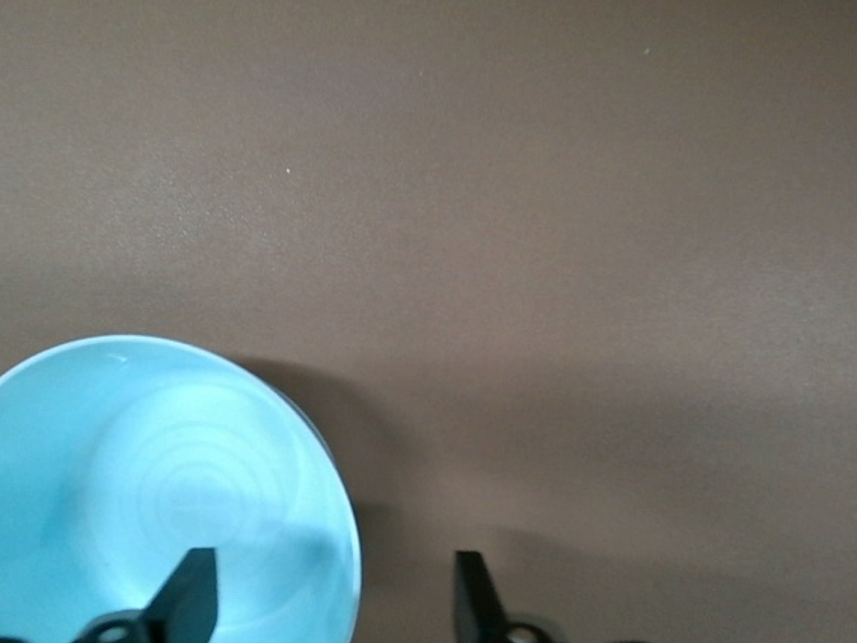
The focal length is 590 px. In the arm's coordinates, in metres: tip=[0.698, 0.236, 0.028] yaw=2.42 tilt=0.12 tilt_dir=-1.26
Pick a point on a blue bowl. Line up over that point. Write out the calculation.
Blue bowl: at (118, 483)
Spot straight below the gripper: (343, 566)
Offset right in the picture ≈ -0.077 m
Offset up in the picture ≈ 0.020 m
Picture right, in the arm's axes = (cos(yaw), sin(yaw)) = (cos(2.42), sin(2.42)) = (-0.751, 0.661)
Picture up, in the arm's axes = (-sin(yaw), cos(yaw)) = (-0.661, -0.751)
Move = offset right × picture right + offset up × picture up = -0.077 × (-0.751, 0.661) + 0.020 × (-0.661, -0.751) = (0.045, -0.066) m
New position = tip + move = (0.698, 0.236) + (0.045, -0.066) = (0.743, 0.170) m
Length of the move = √(0.045² + (-0.066)²) = 0.080 m
Lined up already (within 0.02 m)? 0.080 ≥ 0.02, so no
